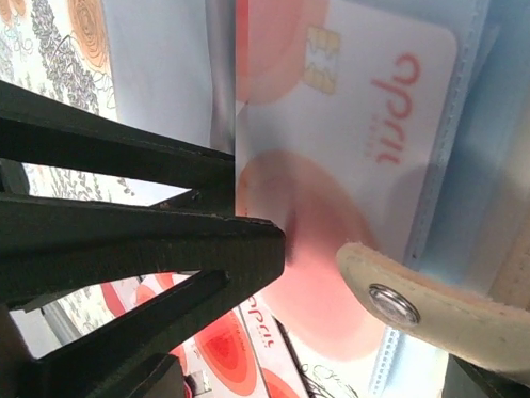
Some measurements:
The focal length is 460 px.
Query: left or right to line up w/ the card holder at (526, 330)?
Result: right
